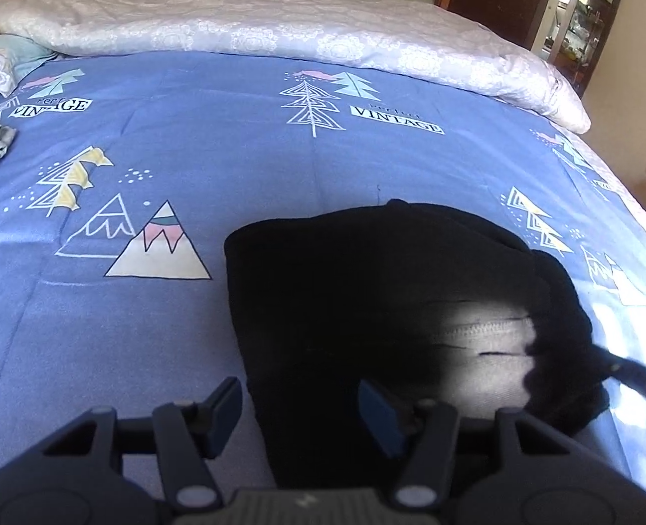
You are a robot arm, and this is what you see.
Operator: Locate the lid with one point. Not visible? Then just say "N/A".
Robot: N/A
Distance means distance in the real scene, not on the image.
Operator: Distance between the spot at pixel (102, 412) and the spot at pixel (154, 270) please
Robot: Roughly 20.6 cm.
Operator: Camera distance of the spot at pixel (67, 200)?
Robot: Estimated at 30.5 cm.
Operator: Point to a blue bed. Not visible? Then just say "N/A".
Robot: (148, 356)
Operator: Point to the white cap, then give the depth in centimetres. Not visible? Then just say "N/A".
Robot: N/A
